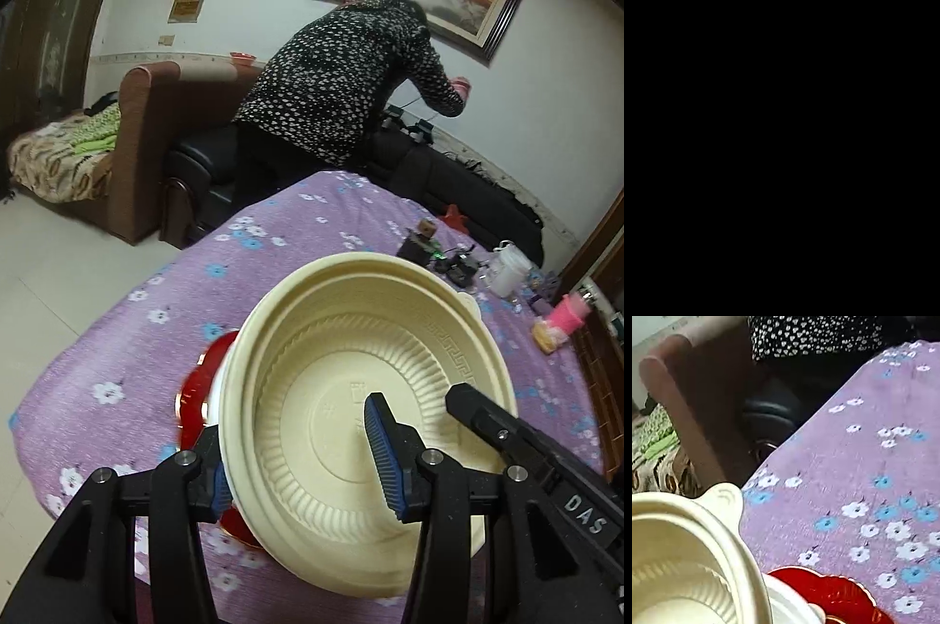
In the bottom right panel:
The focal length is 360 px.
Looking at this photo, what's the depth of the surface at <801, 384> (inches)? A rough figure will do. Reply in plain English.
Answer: The distance from the camera to the surface at <801, 384> is 33 in.
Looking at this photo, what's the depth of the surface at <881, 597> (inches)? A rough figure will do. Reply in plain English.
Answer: The distance from the camera to the surface at <881, 597> is 11 in.
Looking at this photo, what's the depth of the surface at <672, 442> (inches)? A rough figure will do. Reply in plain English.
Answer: The distance from the camera to the surface at <672, 442> is 73 in.
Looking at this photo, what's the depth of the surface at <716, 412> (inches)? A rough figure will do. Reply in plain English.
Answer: The distance from the camera to the surface at <716, 412> is 57 in.
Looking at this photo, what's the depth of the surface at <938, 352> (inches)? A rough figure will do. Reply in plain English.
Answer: The distance from the camera to the surface at <938, 352> is 25 in.
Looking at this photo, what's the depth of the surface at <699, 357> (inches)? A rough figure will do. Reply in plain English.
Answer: The distance from the camera to the surface at <699, 357> is 53 in.
